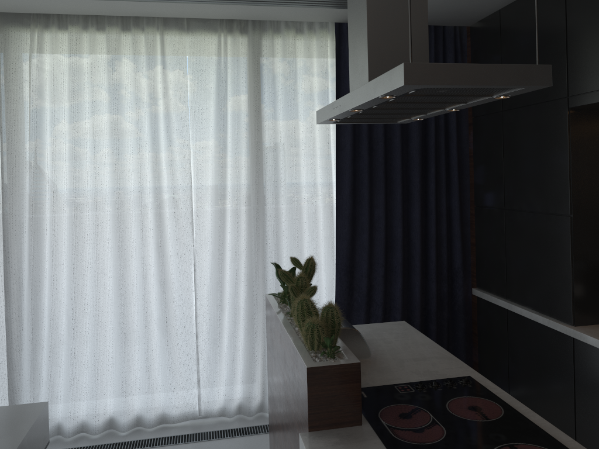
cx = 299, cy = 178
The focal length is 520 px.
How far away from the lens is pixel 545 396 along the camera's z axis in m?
2.84

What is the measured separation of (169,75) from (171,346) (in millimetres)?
1704

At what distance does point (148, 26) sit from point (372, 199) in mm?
1804

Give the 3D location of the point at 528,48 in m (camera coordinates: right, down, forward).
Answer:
(1.29, -0.73, 2.90)

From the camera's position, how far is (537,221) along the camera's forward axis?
113 inches

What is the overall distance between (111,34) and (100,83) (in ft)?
1.02

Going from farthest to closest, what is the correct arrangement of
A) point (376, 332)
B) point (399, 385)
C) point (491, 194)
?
point (491, 194) > point (376, 332) > point (399, 385)

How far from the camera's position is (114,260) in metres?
3.20

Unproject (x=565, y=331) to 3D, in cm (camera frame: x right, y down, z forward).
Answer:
(135, 78, 262)

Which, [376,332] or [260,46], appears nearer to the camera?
[376,332]

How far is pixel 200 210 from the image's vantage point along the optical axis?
10.8 ft

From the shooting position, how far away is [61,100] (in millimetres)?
3156

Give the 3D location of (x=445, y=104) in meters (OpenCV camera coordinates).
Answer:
(0.52, -0.26, 1.83)

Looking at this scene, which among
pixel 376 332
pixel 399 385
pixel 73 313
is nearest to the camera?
pixel 399 385

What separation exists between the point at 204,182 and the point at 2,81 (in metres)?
1.32

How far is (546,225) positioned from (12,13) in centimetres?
329

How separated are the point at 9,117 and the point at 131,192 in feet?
2.70

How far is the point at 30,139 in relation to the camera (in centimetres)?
304

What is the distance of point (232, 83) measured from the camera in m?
3.34

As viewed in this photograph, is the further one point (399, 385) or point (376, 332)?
point (376, 332)

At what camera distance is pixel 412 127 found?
3.48 m

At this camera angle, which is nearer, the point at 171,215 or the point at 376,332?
the point at 376,332

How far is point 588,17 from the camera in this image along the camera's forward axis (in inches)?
96.5
